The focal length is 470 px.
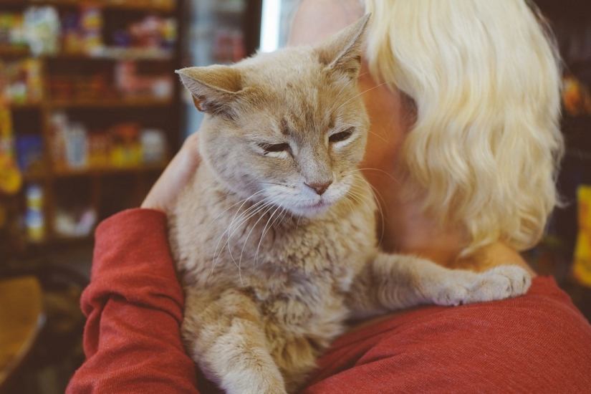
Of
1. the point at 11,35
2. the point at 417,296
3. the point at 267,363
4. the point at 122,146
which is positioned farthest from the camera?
the point at 122,146

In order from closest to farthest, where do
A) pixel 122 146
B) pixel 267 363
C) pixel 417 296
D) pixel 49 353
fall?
pixel 267 363 < pixel 417 296 < pixel 49 353 < pixel 122 146

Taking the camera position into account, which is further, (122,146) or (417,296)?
(122,146)

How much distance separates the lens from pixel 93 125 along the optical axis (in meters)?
3.62

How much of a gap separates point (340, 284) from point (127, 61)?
3065 mm

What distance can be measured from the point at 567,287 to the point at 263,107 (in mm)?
2481

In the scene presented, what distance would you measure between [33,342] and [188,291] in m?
0.85

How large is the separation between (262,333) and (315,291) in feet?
0.44

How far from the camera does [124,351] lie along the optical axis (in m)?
0.79

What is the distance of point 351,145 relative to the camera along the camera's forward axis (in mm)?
920

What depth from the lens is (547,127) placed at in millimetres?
1137

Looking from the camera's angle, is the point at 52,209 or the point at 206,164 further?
the point at 52,209

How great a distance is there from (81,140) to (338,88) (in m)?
2.95

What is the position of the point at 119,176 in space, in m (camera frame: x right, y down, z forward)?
(-1.43, -0.17, 3.79)

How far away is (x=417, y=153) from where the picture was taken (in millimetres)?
1039

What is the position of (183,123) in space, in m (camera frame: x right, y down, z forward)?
(-0.91, -0.60, 3.78)

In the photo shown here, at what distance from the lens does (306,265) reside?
0.93 m

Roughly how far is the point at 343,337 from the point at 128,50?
3098mm

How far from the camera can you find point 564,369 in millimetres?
737

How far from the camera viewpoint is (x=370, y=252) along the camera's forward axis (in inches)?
41.4

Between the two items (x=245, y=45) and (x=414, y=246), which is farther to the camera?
(x=245, y=45)

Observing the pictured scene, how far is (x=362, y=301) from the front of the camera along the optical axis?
107 centimetres

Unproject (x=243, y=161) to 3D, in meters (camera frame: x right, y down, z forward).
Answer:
(-0.10, -0.07, 0.88)
